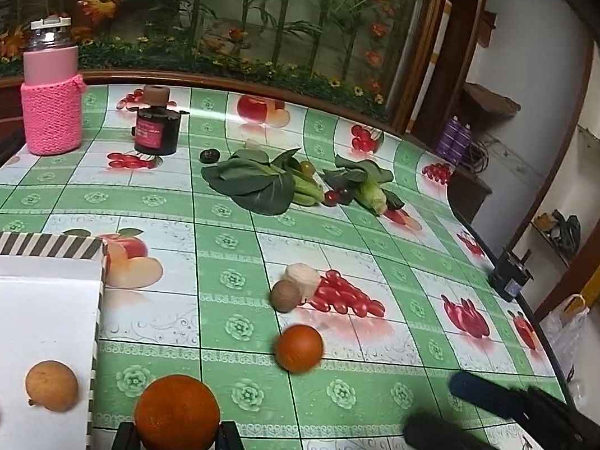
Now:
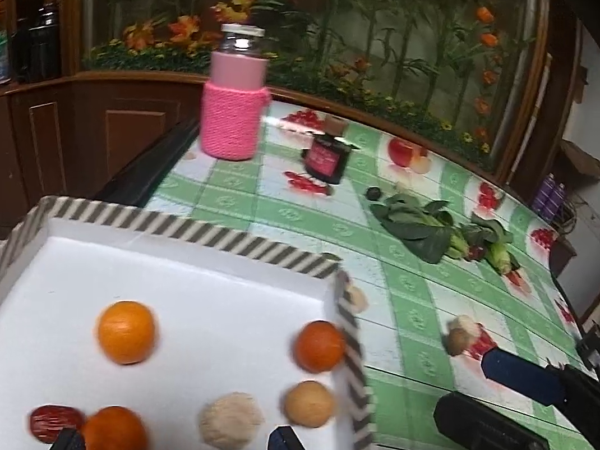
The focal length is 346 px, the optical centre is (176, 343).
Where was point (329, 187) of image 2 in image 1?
[157, 159]
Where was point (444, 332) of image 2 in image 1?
[271, 287]
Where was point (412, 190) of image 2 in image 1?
[267, 145]
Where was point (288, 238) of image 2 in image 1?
[82, 222]
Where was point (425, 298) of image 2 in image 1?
[251, 254]
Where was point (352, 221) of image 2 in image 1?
[171, 188]
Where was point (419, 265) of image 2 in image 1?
[251, 219]
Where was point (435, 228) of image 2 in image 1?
[273, 176]
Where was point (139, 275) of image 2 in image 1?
out of view
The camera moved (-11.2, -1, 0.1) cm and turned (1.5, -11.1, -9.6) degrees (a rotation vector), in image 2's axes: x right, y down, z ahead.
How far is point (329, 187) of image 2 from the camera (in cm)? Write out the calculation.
Same point in image 1: (157, 159)
Lens distortion: too large to triangulate
Depth by eye ≈ 39.2 cm
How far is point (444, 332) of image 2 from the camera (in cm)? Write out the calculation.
Same point in image 1: (271, 287)
Lens distortion: too large to triangulate
Depth by eye ≈ 24.6 cm
